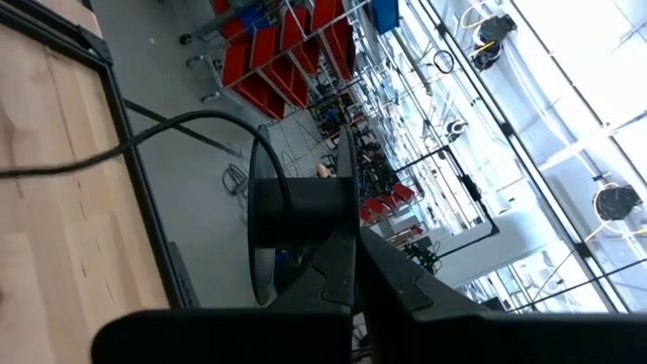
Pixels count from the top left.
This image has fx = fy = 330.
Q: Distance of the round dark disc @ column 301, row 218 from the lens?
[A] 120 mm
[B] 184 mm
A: [A]
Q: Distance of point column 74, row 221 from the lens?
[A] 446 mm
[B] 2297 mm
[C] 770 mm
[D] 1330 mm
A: [A]
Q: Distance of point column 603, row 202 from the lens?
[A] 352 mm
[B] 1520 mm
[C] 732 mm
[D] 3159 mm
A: [D]
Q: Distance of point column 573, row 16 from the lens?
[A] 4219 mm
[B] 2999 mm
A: [B]
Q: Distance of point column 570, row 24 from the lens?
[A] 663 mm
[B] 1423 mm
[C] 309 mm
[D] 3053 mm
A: [D]
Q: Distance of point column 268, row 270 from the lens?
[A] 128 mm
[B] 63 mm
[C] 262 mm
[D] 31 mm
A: [A]
